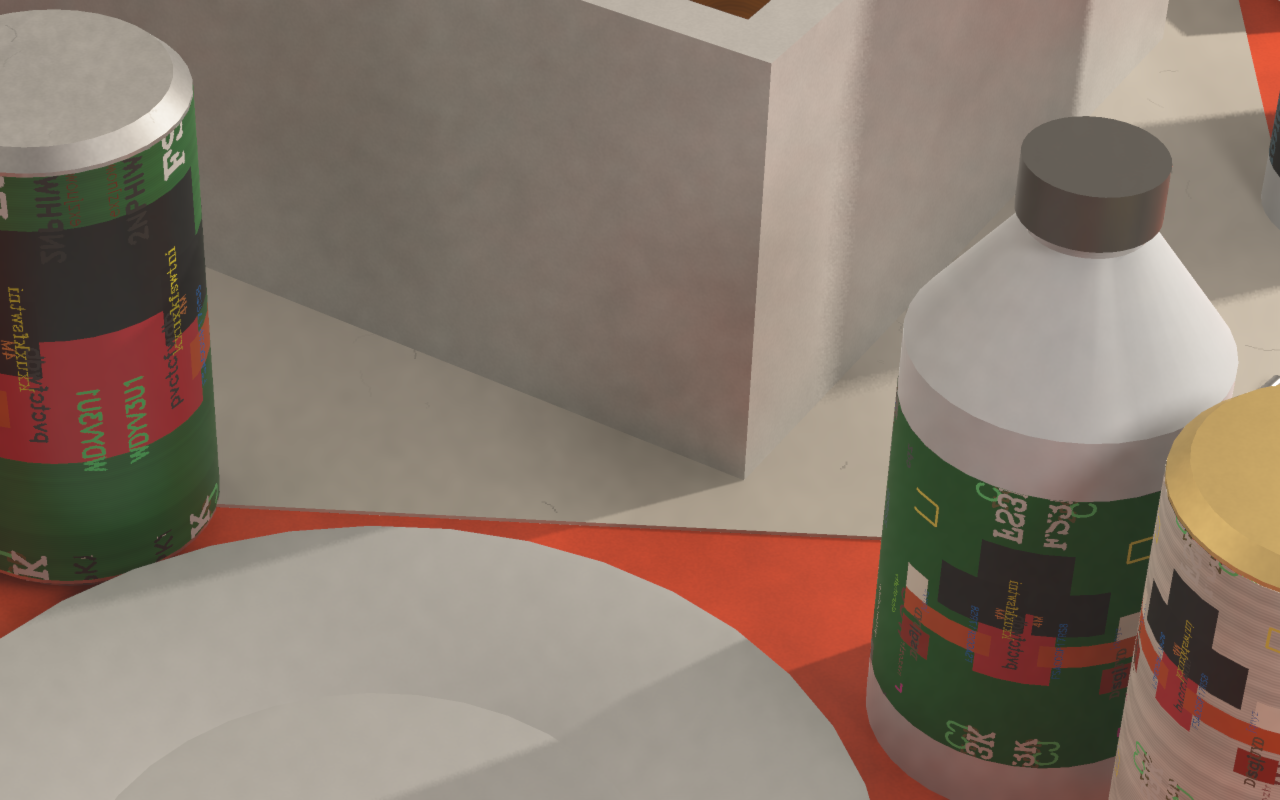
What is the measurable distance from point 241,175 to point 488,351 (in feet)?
0.267

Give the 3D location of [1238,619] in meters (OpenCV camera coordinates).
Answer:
(0.110, 0.040, 0.563)

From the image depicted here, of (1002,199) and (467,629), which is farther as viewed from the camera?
(1002,199)

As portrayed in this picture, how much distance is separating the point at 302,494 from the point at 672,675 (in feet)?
0.384

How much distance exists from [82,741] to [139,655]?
2.8 cm

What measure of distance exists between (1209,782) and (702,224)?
0.202 meters

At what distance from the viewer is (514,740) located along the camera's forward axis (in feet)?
2.233

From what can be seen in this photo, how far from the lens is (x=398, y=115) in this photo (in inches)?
29.92

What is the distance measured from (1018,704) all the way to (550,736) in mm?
105

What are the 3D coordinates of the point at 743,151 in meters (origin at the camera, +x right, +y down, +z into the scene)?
(0.024, -0.057, 0.707)

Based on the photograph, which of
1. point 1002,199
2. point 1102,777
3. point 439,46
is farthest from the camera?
point 1002,199

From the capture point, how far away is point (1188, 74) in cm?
92.5

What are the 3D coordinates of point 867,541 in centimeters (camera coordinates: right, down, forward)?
(5.5, 3.4, 74.6)

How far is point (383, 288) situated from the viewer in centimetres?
79.5

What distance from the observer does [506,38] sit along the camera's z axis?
0.728 meters

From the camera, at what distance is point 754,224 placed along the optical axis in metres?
0.717

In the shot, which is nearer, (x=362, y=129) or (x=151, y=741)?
(x=151, y=741)

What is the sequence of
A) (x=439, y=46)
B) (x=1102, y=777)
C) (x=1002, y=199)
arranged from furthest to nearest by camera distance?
(x=1002, y=199)
(x=439, y=46)
(x=1102, y=777)

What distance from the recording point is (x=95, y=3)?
0.797 metres

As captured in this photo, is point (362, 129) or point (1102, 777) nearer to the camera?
point (1102, 777)

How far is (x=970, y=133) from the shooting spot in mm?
819

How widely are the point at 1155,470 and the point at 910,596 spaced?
0.216ft

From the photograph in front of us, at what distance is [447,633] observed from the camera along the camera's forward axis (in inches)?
27.55
